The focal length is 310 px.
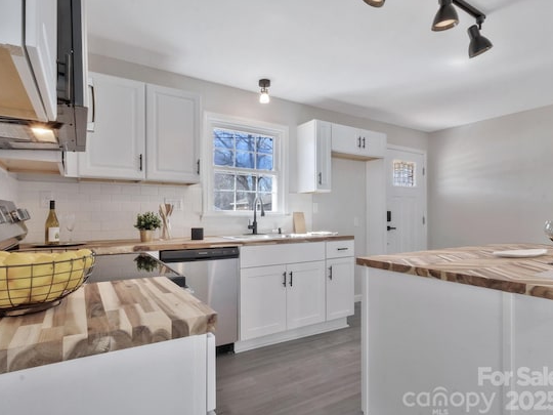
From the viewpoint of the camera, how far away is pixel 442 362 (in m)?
1.36

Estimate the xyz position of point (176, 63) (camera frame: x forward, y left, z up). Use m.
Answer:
(2.71, 0.90, 1.29)

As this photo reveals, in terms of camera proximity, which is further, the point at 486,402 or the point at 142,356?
the point at 486,402

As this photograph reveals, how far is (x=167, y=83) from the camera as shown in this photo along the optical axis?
285cm

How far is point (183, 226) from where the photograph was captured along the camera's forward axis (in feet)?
9.46

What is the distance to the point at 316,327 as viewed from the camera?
3.04m

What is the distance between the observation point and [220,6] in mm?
1994

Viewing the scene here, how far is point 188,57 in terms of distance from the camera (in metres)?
2.62

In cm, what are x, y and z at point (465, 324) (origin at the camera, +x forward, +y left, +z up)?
(130, -76, -47)

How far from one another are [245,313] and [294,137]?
6.88ft

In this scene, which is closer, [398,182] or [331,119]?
[331,119]

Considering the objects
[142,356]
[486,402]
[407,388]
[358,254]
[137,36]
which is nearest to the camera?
[142,356]

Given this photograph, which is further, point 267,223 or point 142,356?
point 267,223

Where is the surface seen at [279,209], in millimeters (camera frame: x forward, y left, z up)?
(3555, -20, -24)

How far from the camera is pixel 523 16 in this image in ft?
7.40

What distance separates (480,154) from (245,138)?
3.46m

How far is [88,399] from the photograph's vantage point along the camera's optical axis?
545 millimetres

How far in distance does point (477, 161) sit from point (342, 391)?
4027 millimetres

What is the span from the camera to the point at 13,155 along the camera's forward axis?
148 cm

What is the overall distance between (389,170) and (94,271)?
4.40 m

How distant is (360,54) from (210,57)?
50.6 inches

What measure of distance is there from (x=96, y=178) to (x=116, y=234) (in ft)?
1.68

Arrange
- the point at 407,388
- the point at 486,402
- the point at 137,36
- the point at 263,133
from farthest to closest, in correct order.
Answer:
1. the point at 263,133
2. the point at 137,36
3. the point at 407,388
4. the point at 486,402
